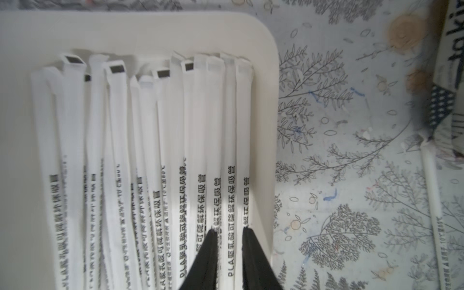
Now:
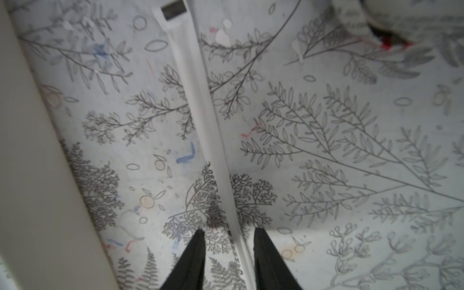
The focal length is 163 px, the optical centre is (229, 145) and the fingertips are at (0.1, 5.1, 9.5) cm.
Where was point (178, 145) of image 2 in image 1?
[327, 189]
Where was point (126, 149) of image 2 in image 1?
[293, 187]
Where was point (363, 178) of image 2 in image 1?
[432, 223]
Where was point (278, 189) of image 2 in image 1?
[382, 224]
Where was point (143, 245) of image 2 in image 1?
[281, 258]
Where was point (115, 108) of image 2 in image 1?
[295, 161]
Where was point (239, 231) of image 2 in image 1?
[352, 252]
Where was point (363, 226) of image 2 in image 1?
[431, 256]
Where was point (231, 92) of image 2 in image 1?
[365, 163]
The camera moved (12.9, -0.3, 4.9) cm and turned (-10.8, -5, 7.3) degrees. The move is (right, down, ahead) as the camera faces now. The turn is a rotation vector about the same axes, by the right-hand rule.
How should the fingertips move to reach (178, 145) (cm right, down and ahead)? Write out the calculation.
In image 1: (327, 189)
Lens distortion: small
Without the rotation = (327, 189) rotated by (10.8, 5, -7.3) degrees = (348, 145)
Disparity in x = 348 − 178 = 170 px
Pixels from centre = 348 − 229 = 119 px
Depth = (focal length × move right − pixels from centre × move ahead) ÷ disparity = (163 × 12.9 − 119 × 4.9) ÷ 170 = (2102.7 − 583.1) ÷ 170 = 1519.6 ÷ 170 = 8.9 cm
Right of the camera = (x − centre x) × depth ÷ focal length = (178 − 229) × 8.9 ÷ 163 = -2.8 cm
Down from the camera = (y − centre y) × depth ÷ focal length = (145 − 145) × 8.9 ÷ 163 = 0.0 cm
From the fingertips = (right, down, depth) − fingertips = (-2.8, 0.0, 8.9) − (0.1, 5.1, 9.5) = (-2.9, -5.1, -0.6) cm
If I closed now, would that point be between the fingertips? no
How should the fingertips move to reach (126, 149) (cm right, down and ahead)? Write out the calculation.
In image 1: (293, 187)
Lens distortion: small
Without the rotation = (293, 187) rotated by (10.8, 5, -7.3) degrees = (311, 147)
Disparity in x = 311 − 126 = 185 px
Pixels from centre = 311 − 229 = 82 px
Depth = (focal length × move right − pixels from centre × move ahead) ÷ disparity = (163 × 12.9 − 82 × 4.9) ÷ 185 = (2102.7 − 401.8) ÷ 185 = 1700.9 ÷ 185 = 9.2 cm
Right of the camera = (x − centre x) × depth ÷ focal length = (126 − 229) × 9.2 ÷ 163 = -5.8 cm
Down from the camera = (y − centre y) × depth ÷ focal length = (149 − 145) × 9.2 ÷ 163 = 0.2 cm
From the fingertips = (right, down, depth) − fingertips = (-5.8, 0.2, 9.2) − (0.1, 5.1, 9.5) = (-5.9, -4.9, -0.3) cm
If I closed now, would that point be between the fingertips? no
